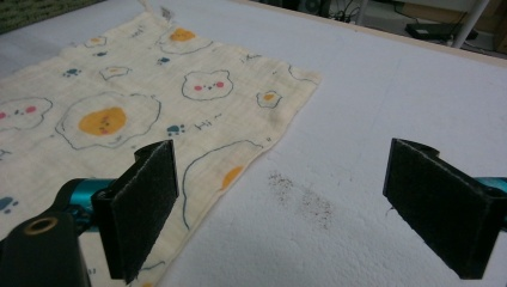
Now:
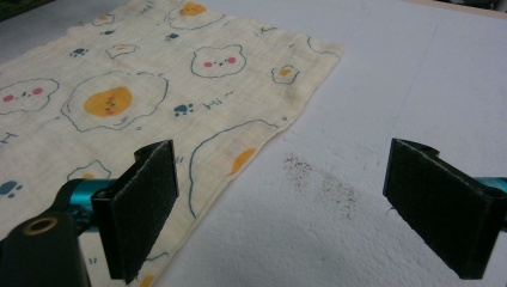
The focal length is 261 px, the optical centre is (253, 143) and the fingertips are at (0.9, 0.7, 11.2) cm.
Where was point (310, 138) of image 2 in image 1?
[291, 157]
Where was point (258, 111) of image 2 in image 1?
[245, 132]
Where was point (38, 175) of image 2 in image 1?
[35, 191]
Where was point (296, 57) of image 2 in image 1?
[279, 83]
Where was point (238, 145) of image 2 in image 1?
[227, 163]
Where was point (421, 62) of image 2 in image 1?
[387, 91]
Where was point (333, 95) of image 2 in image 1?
[311, 118]
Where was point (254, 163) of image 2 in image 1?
[241, 179]
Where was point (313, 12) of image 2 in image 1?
[294, 42]
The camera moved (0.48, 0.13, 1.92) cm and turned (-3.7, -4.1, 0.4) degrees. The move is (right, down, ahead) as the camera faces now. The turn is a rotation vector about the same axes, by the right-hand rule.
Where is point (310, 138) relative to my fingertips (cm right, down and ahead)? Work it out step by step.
In image 1: (291, 157)
Lens distortion: small
Without the rotation = (291, 157) rotated by (3.7, 4.1, -0.4) degrees = (310, 140)
Disparity in y = 140 - 138 = 2 px, too small to triangulate
Depth ≈ 17.9 cm
Right of the camera = (x - centre x) · depth / focal length = (310 - 253) · 17.9 / 261 = 3.9 cm
Down from the camera = (y - centre y) · depth / focal length = (138 - 143) · 17.9 / 261 = -0.3 cm
From the fingertips = (right, down, depth) - fingertips = (3.9, -0.3, 17.9) - (0.9, 0.7, 11.2) = (3.0, -1.0, 6.7) cm
If I closed now, would that point be between the fingertips? no
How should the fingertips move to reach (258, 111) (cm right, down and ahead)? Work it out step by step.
In image 1: (245, 132)
Lens distortion: small
Without the rotation = (245, 132) rotated by (3.7, 4.1, -0.4) degrees = (264, 115)
Disparity in x = 264 - 258 = 6 px, too small to triangulate
Depth ≈ 19.8 cm
Right of the camera = (x - centre x) · depth / focal length = (258 - 253) · 19.8 / 261 = 0.4 cm
Down from the camera = (y - centre y) · depth / focal length = (111 - 143) · 19.8 / 261 = -2.4 cm
From the fingertips = (right, down, depth) - fingertips = (0.4, -2.4, 19.8) - (0.9, 0.7, 11.2) = (-0.5, -3.1, 8.6) cm
If I closed now, would that point be between the fingertips? no
